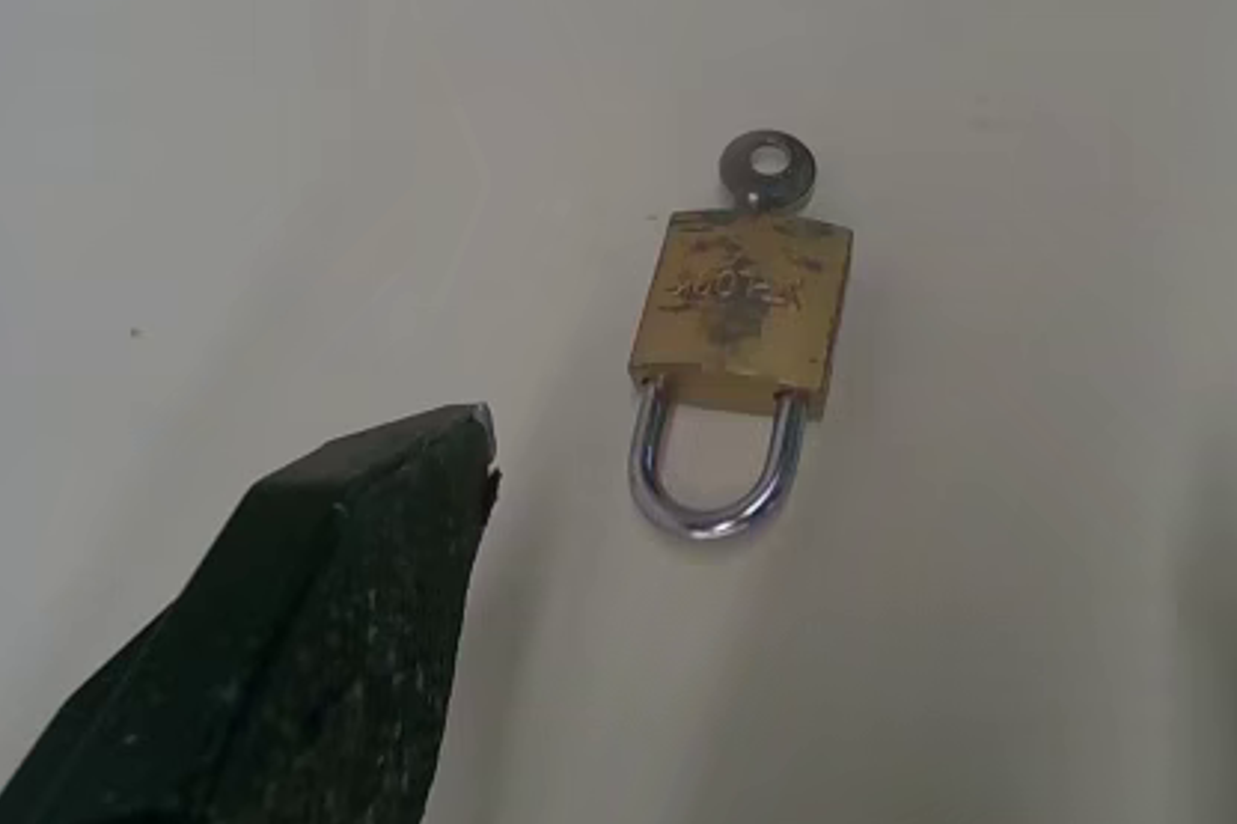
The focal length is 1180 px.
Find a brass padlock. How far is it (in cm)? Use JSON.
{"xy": [741, 313], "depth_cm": 14.1}
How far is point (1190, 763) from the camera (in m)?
0.117
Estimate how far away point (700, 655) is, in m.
0.130
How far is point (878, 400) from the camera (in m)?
0.143
